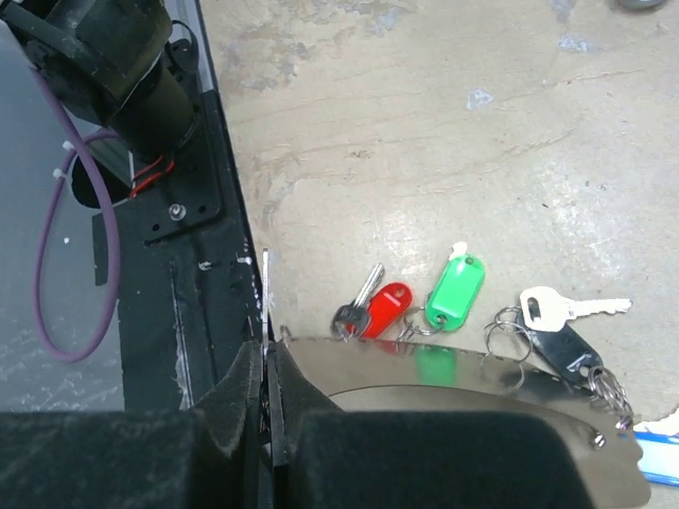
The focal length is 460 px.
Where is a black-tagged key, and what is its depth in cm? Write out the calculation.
Location: (568, 352)
Edge pixels: (543, 357), (571, 329)
Span in pixels = √((571 - 543)² + (357 - 329)²) = 40 px
Actual span ≈ 2.1 cm
Depth = focal length × actual span / span in pixels = 460 × 2.1 / 40 = 24.1 cm
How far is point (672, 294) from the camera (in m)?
0.24
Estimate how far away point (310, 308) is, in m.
0.30
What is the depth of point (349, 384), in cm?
26.0
